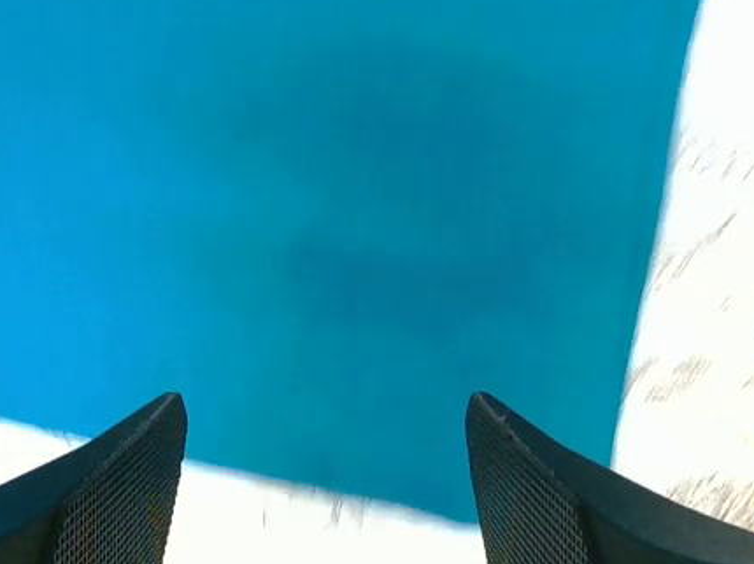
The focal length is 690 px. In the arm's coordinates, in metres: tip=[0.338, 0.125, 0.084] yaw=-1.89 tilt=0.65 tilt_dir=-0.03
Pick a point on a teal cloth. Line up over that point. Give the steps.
Teal cloth: at (304, 162)
Where the gripper would land: (374, 326)
Offset right in the picture: about -0.021 m
Offset up in the picture: about 0.050 m
Picture right, in the arm's axes = (cos(yaw), sin(yaw)) = (cos(-1.89), sin(-1.89)) = (-0.314, -0.949)
Picture up, in the arm's axes = (-sin(yaw), cos(yaw)) = (0.949, -0.314)
Move = offset right * picture right + offset up * picture up = -0.021 * (-0.314, -0.949) + 0.050 * (0.949, -0.314) = (0.054, 0.004) m
Goal = tip + move = (0.338, 0.125) + (0.054, 0.004) = (0.392, 0.129) m
Distance to move = sqrt(0.054^2 + 0.004^2) = 0.054 m
Lined up to begin with (within 0.02 m)? 0.054 >= 0.02, so no
